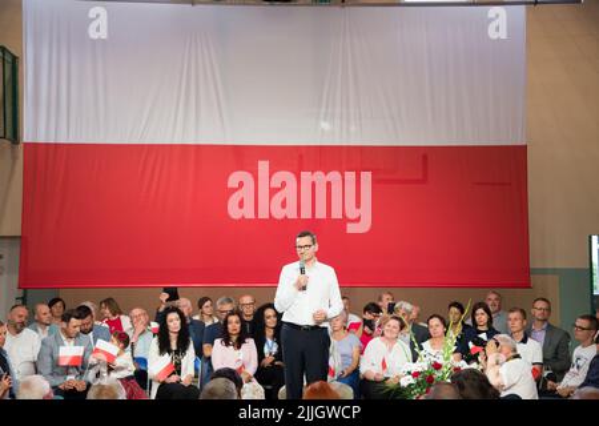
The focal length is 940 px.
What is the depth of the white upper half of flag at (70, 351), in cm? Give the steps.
Edge pixels: (59, 350), (83, 350)
True size ≈ 17.7 cm
Size in pixels = 83 - 59 = 24 px
Distance = focal length × true size / size in pixels = 940 × 17.7 / 24 = 693.2 cm
